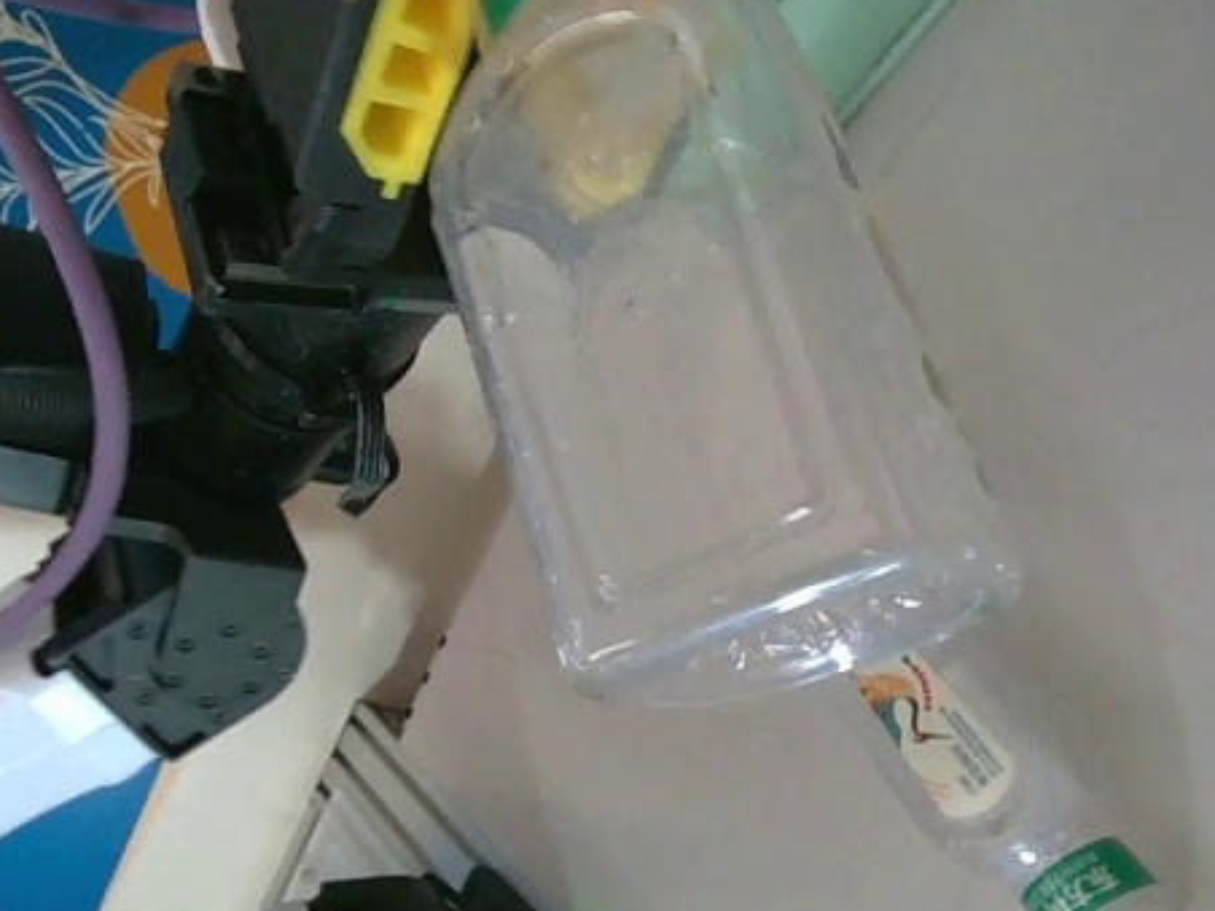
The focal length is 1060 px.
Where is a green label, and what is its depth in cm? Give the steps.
Location: (1095, 874)
Edges: (1030, 910), (1133, 857)
Size in pixels = sqrt((1133 - 1030)^2 + (910 - 857)^2) = 116 px
True size ≈ 3.7 cm
Depth = focal length * true size / size in pixels = 1060 * 3.7 / 116 = 33.8 cm
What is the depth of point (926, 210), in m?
0.531
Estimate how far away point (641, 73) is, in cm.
14.8
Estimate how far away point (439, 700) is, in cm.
73.5
